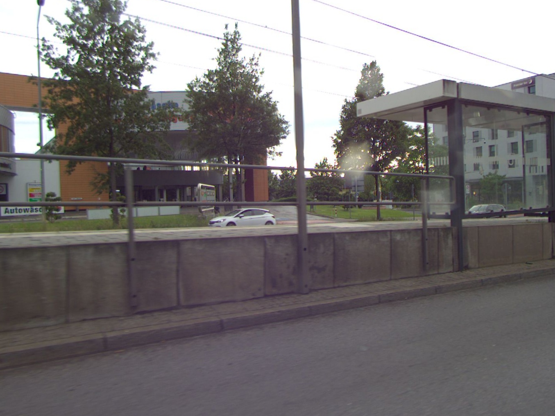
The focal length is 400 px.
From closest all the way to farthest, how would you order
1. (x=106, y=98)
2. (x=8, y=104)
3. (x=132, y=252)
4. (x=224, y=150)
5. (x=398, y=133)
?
(x=132, y=252) < (x=106, y=98) < (x=224, y=150) < (x=398, y=133) < (x=8, y=104)

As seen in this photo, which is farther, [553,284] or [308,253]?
[553,284]

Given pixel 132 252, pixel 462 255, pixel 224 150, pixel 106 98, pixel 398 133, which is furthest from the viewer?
pixel 398 133

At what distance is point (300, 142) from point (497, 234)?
521 cm

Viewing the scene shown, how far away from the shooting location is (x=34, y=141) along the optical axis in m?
22.8

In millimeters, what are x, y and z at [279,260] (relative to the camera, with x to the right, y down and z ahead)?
(27, 705, 5636)

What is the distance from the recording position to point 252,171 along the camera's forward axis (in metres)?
74.0

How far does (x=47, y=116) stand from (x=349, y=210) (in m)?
31.0

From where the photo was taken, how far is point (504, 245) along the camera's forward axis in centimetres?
850

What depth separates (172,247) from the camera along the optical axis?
490 cm

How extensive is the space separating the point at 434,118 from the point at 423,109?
8.23 ft

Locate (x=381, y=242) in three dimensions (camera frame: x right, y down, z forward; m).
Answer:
(1.71, 0.55, 6.65)

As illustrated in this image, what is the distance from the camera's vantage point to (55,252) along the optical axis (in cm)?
420

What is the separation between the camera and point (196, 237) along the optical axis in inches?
197

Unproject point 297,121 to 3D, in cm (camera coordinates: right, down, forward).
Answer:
(28, -117, 562)

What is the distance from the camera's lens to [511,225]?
8.65 m

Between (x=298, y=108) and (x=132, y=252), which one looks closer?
(x=132, y=252)

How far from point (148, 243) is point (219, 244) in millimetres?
911

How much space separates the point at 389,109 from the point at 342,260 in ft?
13.8

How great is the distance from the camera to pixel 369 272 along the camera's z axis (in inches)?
257

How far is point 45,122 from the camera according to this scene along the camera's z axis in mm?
24282

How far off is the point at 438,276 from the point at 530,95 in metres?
4.94

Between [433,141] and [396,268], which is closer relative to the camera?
[396,268]
